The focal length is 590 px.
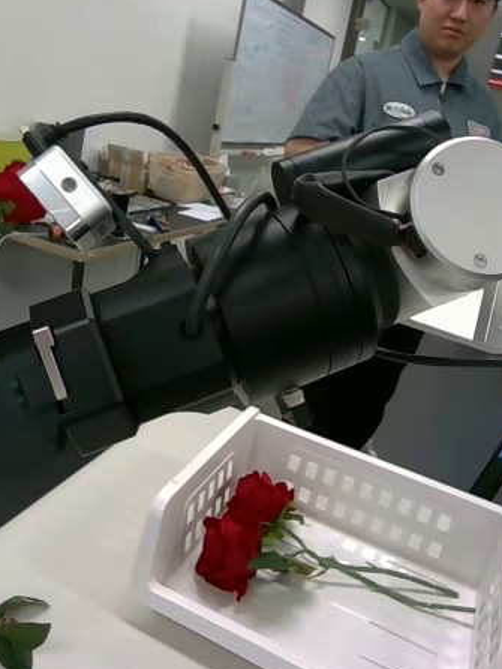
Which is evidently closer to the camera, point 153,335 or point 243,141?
point 153,335

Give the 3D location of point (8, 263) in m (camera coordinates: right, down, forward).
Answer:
(-1.081, -0.319, 2.601)

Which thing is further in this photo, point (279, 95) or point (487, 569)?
point (279, 95)

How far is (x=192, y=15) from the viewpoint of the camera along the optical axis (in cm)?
327.9

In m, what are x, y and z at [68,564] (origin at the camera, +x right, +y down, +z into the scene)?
(-0.200, 0.251, 0.660)

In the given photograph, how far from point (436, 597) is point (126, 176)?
2.494 metres

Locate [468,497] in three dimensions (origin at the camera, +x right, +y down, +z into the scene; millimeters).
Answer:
(263, 197, 723)

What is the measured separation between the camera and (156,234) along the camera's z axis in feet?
7.067

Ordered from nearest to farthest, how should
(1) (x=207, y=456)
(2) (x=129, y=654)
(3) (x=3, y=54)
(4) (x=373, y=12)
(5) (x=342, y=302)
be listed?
(5) (x=342, y=302), (2) (x=129, y=654), (1) (x=207, y=456), (3) (x=3, y=54), (4) (x=373, y=12)

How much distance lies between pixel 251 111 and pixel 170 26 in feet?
2.488

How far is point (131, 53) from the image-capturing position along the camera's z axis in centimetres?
290.6

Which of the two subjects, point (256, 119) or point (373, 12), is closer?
point (256, 119)

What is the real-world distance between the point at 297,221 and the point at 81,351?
0.112m

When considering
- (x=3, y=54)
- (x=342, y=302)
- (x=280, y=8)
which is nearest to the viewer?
(x=342, y=302)

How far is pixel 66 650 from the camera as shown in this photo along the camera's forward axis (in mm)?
568

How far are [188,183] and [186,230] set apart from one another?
503mm

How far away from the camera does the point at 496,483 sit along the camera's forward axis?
118.0 cm

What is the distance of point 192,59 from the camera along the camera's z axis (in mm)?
3411

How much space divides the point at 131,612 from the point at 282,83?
395.9 cm

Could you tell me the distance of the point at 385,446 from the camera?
2453 millimetres

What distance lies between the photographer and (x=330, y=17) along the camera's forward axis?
16.666ft

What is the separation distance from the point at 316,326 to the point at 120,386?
88 millimetres

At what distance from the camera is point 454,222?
0.818 feet
